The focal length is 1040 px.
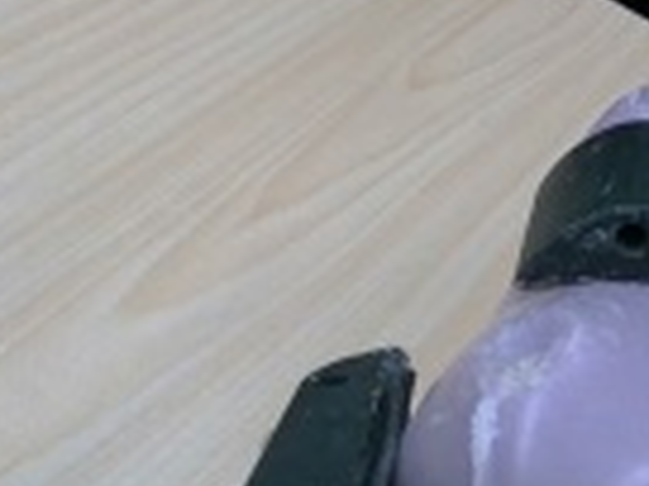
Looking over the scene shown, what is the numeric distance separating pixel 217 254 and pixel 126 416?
0.06 m

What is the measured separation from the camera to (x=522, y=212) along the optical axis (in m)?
0.35

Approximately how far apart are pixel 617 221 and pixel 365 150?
279 millimetres

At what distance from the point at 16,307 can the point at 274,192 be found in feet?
0.29

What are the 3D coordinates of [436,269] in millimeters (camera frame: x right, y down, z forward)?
(36, 8, 322)

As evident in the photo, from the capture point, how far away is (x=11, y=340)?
0.27 m

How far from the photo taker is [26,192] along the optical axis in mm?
315

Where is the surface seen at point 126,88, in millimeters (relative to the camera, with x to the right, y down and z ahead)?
(-61, -49, 360)

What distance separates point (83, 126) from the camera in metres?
0.34

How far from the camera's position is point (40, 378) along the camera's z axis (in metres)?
0.27

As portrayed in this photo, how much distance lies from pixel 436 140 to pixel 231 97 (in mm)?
71

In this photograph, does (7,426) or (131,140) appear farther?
(131,140)

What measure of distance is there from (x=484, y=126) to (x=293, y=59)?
2.86 inches

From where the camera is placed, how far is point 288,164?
0.35 meters

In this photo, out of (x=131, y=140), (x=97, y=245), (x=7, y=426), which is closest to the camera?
(x=7, y=426)

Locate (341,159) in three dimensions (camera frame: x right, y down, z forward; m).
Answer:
(0.007, -0.027, 0.354)

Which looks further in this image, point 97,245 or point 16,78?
point 16,78

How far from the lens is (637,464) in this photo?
0.224ft

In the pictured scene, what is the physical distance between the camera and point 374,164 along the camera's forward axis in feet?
1.17

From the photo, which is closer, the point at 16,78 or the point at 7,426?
the point at 7,426

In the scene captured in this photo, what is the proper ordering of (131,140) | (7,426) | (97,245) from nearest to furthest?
1. (7,426)
2. (97,245)
3. (131,140)

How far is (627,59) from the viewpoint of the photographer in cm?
44.6

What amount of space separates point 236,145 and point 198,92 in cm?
2.9
